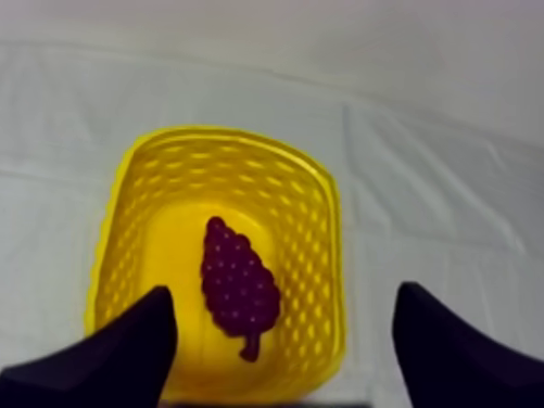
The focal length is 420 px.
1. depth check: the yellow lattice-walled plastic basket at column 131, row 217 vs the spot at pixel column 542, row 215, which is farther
the spot at pixel column 542, row 215
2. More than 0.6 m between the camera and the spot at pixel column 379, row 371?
no
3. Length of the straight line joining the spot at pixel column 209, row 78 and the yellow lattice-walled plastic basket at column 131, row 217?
24.8 cm
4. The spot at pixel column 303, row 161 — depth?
35.4 cm
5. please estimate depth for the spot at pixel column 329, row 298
30.5 cm
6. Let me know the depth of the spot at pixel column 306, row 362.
29.9 cm
